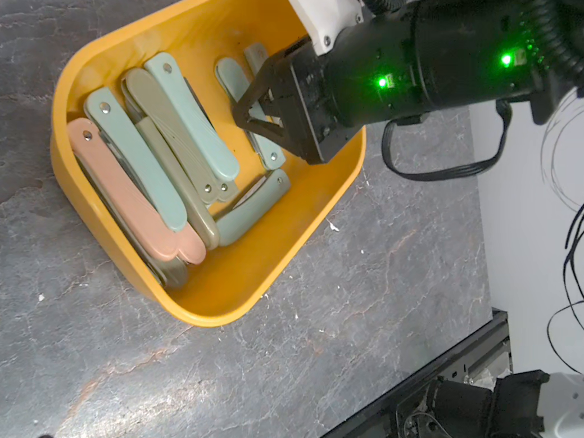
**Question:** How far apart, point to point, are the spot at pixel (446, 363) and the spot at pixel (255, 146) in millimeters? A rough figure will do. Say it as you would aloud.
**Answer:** Four hundred fifteen millimetres.

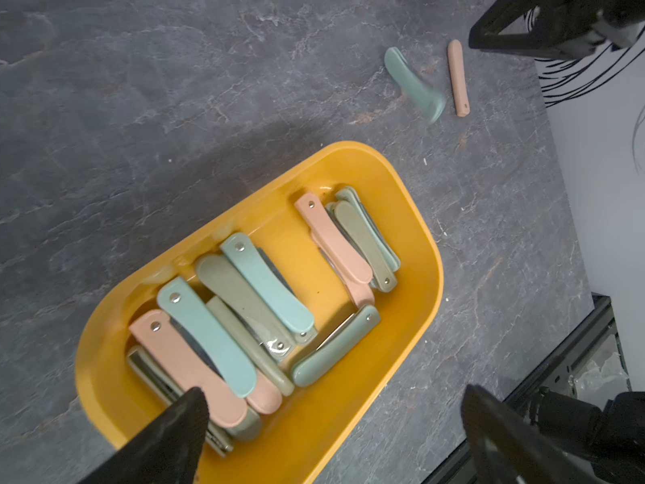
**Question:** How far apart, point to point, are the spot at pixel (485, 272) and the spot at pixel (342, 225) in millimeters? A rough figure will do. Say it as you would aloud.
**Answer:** Two hundred forty-three millimetres.

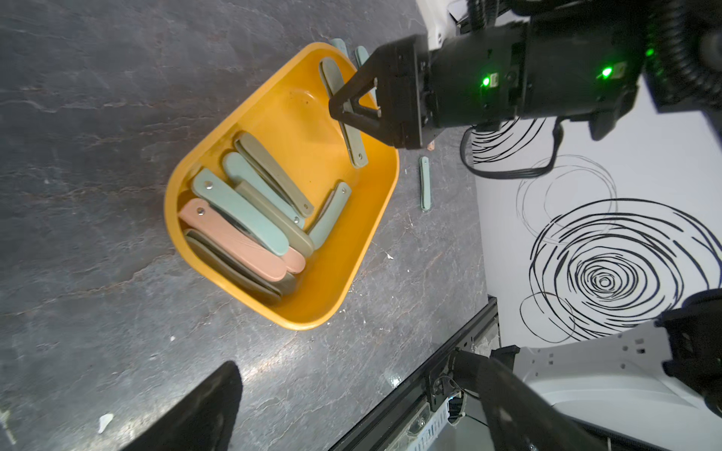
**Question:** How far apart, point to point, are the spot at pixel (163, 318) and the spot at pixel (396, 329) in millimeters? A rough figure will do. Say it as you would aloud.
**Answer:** Three hundred five millimetres.

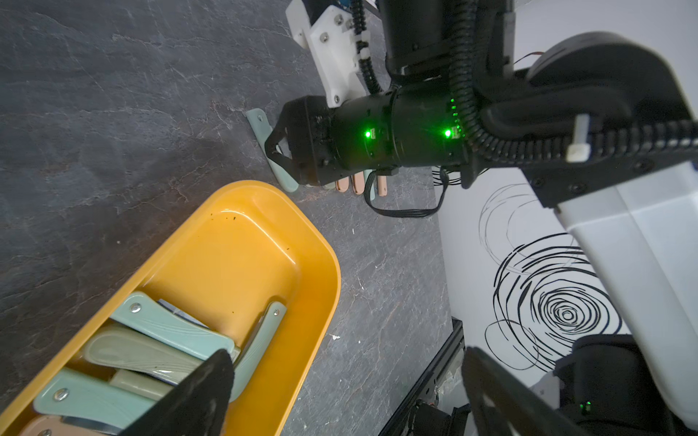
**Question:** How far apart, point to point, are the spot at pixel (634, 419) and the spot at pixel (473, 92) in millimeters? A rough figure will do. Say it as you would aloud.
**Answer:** Two hundred fifty-nine millimetres.

